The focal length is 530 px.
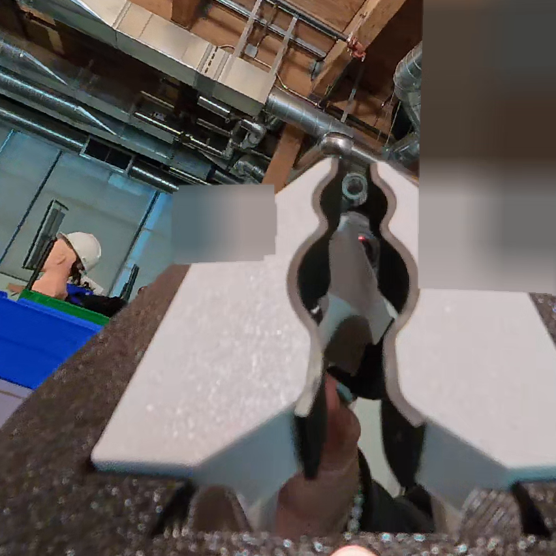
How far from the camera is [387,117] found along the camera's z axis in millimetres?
4668

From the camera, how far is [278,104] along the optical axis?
3982 millimetres

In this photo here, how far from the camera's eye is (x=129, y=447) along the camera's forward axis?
0.238ft

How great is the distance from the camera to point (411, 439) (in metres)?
0.07

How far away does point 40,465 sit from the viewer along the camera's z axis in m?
0.07
